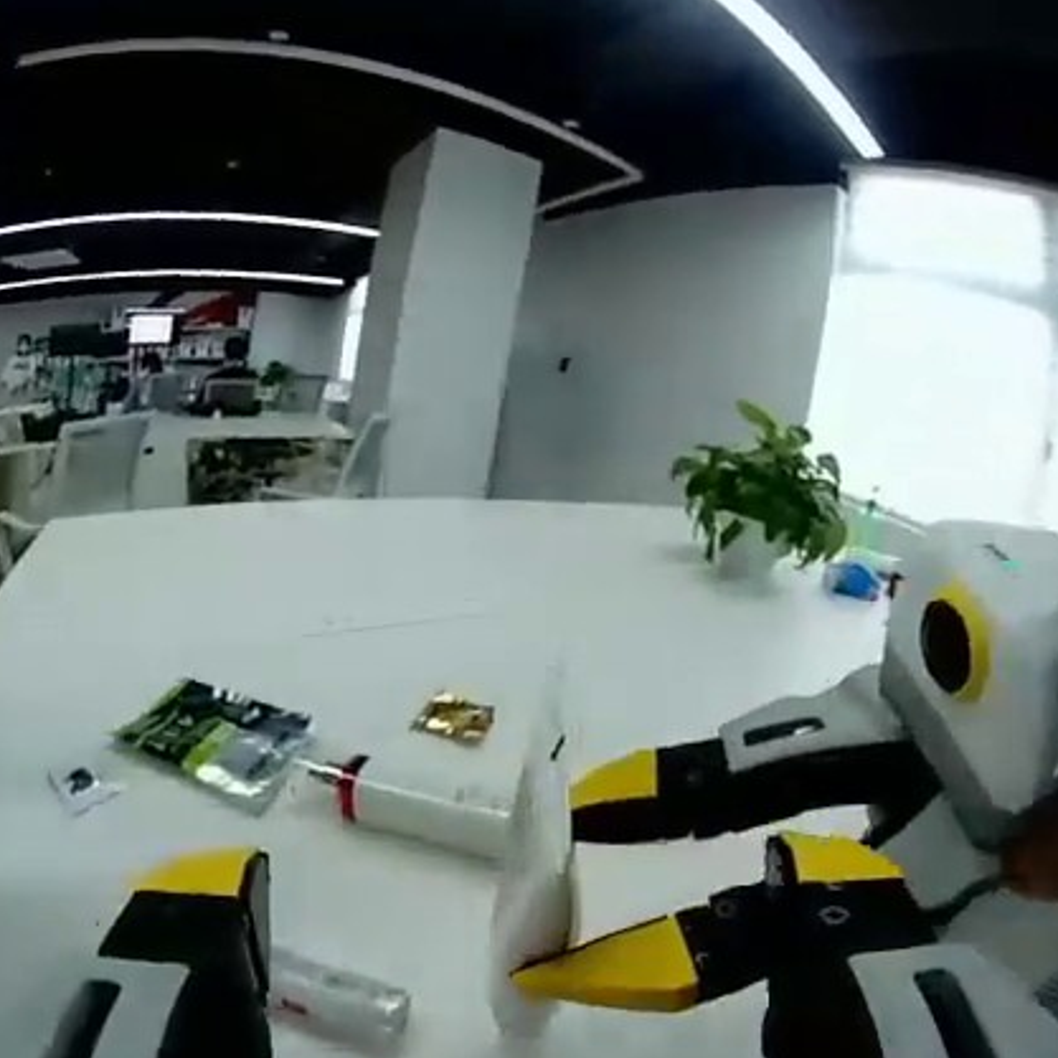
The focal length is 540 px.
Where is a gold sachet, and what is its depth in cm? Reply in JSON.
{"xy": [452, 719], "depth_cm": 47.3}
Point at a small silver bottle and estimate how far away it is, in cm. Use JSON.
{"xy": [338, 1011], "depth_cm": 18.8}
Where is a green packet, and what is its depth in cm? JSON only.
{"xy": [211, 734], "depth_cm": 37.7}
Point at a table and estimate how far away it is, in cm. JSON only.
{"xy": [328, 602], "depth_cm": 65.8}
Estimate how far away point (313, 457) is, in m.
3.172
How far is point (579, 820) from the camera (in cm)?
15.9
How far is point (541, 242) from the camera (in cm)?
368.8
